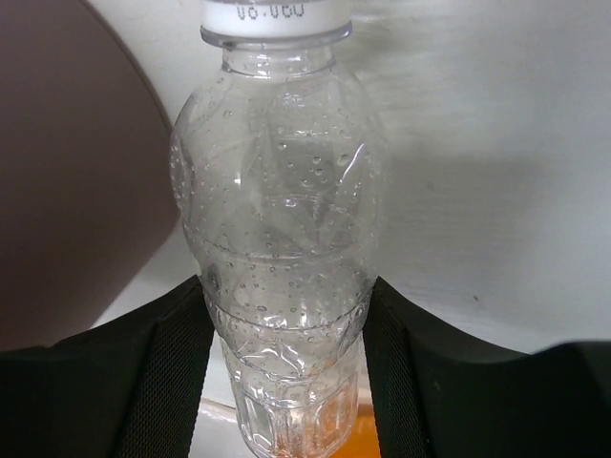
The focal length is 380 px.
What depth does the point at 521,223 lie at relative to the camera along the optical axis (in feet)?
0.41

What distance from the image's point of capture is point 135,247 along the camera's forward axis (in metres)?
0.16

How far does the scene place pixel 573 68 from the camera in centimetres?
9.4

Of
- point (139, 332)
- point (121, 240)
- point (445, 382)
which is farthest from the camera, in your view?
point (121, 240)

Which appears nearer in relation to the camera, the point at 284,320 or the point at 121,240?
the point at 284,320

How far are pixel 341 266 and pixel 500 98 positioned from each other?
0.214 ft

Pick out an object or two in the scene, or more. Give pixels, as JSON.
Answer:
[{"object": "clear bottle", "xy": [277, 219]}]

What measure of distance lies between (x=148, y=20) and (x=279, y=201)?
0.09 metres

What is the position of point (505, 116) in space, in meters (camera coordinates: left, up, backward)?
(-0.058, 0.034, -0.107)

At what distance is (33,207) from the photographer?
102mm

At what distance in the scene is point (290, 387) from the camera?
0.408ft

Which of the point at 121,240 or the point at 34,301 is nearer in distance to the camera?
the point at 34,301

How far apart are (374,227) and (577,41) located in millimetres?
82

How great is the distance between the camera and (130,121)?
130mm

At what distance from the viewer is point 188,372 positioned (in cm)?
10.9

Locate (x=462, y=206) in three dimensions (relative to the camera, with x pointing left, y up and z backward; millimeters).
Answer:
(-55, 10, -130)

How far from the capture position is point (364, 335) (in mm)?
133

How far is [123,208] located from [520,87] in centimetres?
13.5
